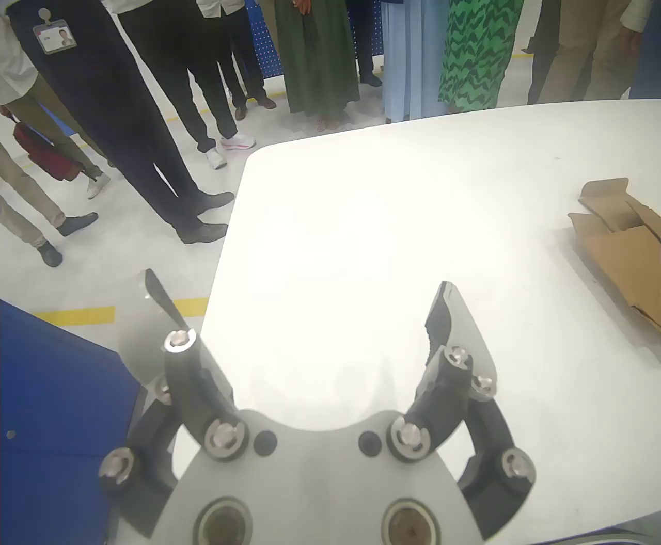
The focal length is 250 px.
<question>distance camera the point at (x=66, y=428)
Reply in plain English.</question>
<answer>About 23.5 in.</answer>
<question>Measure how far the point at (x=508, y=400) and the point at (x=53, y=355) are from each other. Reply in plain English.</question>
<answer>Somewhere around 37.4 in.</answer>
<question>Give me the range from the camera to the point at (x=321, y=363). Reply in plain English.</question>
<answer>Roughly 9.9 in.</answer>
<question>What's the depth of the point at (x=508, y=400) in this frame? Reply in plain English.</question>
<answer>It's 7.9 in away.</answer>
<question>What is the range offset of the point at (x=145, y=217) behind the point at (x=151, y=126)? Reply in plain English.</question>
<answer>Looks like 28.5 in.</answer>
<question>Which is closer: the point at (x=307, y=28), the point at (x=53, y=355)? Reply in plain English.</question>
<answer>That's the point at (x=53, y=355).</answer>
